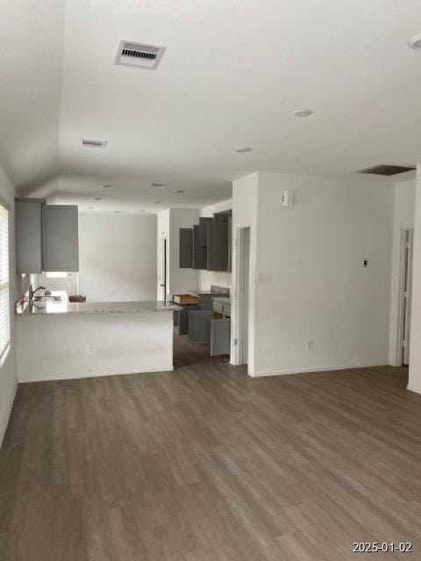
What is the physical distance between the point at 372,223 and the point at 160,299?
6.04m

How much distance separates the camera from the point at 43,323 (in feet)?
18.1

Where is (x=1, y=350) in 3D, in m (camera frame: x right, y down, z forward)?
(-1.86, 0.62, 4.02)

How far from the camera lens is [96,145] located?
14.2 feet

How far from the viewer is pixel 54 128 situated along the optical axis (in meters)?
3.61

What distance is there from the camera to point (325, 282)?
20.0ft

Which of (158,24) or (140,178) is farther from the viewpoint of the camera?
(140,178)

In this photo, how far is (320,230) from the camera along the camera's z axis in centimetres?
604

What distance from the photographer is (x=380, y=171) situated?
551cm

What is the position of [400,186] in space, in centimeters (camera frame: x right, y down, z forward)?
(267, -132, 636)

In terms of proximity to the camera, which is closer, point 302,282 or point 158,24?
point 158,24

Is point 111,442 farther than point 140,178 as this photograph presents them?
No

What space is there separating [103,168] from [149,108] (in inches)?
96.5

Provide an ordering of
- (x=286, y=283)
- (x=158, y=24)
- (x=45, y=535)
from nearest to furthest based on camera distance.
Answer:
(x=158, y=24)
(x=45, y=535)
(x=286, y=283)

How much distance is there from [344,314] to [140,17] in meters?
5.01

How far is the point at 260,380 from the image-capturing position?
564 cm

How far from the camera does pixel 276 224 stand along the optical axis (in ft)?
19.0

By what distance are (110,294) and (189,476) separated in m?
9.02

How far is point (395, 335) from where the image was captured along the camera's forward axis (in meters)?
6.52

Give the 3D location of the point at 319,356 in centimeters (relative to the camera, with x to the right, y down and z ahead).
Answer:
(148, 103, 614)

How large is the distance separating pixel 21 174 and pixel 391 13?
161 inches

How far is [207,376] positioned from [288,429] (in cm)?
192

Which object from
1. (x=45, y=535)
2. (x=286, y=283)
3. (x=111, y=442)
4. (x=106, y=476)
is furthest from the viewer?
(x=286, y=283)
